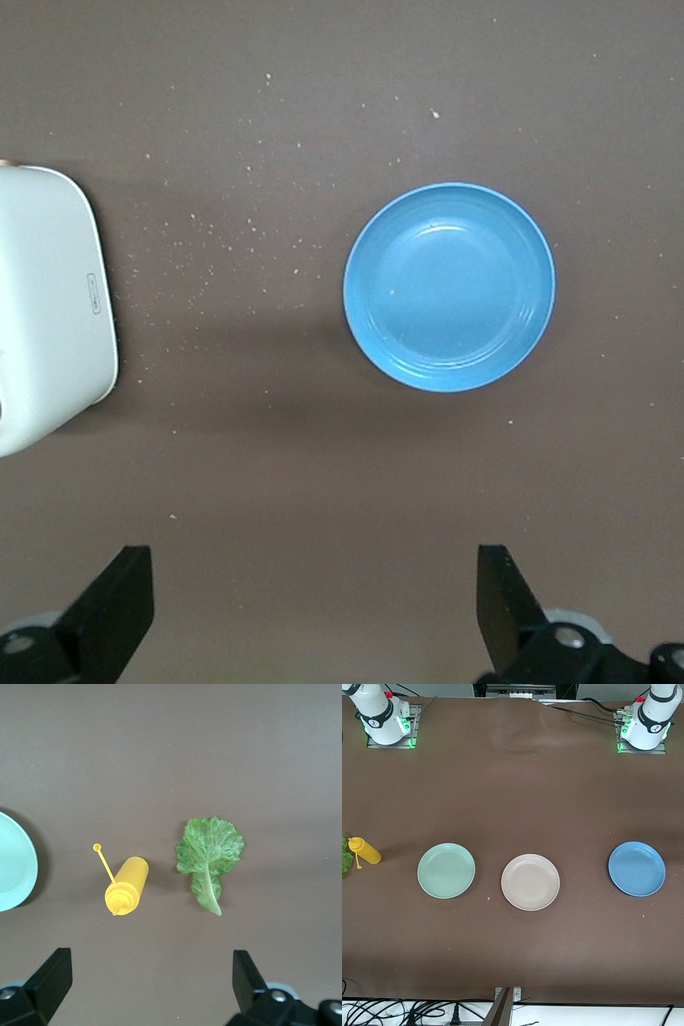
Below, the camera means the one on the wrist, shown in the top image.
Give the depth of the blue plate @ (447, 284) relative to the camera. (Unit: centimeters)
53.3 cm.
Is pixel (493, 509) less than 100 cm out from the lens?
Yes.
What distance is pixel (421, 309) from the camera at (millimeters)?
540 mm.
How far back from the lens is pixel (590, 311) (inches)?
21.4 in.
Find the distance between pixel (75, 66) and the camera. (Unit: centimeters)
50.0 cm.
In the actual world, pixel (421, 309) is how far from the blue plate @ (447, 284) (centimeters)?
3.6 cm.
